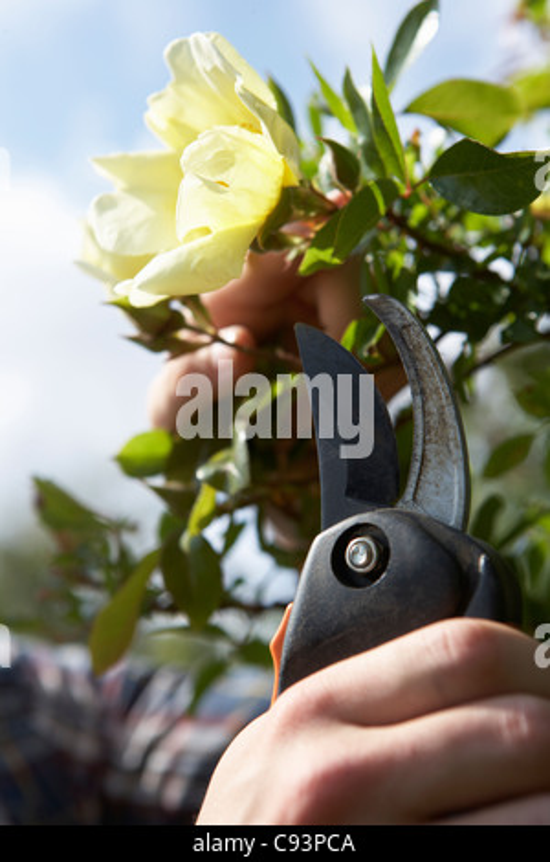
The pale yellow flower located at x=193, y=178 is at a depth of 0.425 metres.
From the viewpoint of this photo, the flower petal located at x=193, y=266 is 0.421 metres away.
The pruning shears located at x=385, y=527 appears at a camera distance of 0.392 metres.
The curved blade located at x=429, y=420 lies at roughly 0.417 metres from the camera.
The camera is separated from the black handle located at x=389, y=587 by 0.384 metres.
